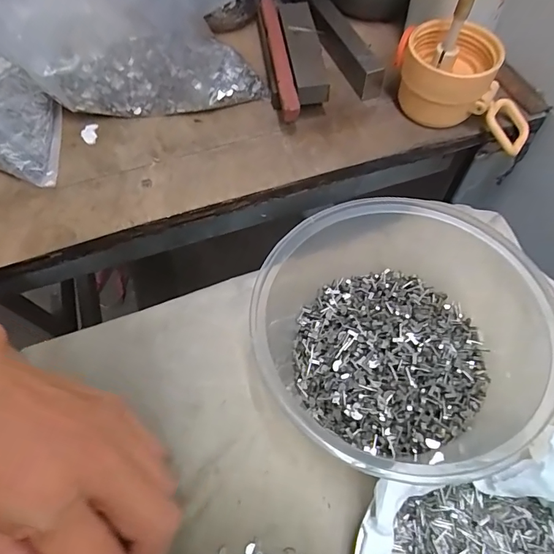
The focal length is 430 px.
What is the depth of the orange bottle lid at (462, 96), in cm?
31.0
